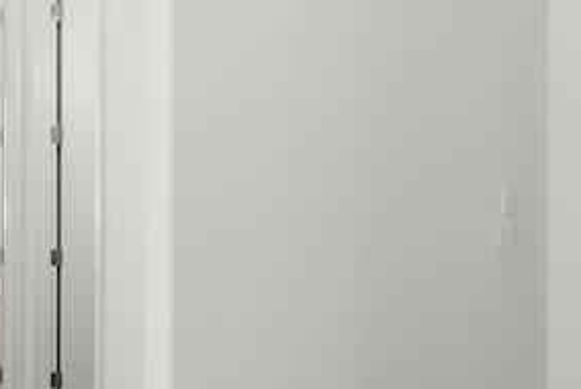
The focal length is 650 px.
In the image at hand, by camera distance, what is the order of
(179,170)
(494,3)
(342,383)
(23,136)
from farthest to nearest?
(23,136) > (494,3) > (342,383) > (179,170)

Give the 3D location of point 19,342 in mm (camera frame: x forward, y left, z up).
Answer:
(3325, 1412, -771)

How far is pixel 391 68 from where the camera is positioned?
90.1 inches

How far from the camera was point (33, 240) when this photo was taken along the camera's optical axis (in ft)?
10.8

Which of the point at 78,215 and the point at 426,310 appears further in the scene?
the point at 78,215

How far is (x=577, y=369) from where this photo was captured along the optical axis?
2723mm

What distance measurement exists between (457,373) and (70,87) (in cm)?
238

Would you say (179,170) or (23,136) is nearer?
(179,170)

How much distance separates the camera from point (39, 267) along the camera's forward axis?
3.30m

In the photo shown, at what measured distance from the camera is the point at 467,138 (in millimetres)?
2524

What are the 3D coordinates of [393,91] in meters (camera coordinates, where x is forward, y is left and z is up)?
(2.30, -0.36, 0.36)

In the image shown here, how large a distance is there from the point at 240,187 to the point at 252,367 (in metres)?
0.55

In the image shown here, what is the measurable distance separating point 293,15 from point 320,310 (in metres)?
0.95

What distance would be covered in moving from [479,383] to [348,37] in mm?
1437

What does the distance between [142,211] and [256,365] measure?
24.8 inches

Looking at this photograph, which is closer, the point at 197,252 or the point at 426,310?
the point at 197,252

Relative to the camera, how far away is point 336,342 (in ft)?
7.03

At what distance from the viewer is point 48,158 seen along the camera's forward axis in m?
3.34

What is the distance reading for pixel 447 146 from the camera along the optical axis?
2.45 metres

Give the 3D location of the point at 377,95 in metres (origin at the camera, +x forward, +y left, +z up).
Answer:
(2.25, -0.30, 0.34)

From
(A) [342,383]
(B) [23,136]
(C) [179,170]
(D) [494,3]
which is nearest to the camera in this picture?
(C) [179,170]

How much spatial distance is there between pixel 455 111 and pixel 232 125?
0.98 meters

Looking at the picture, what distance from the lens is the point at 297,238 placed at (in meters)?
2.05
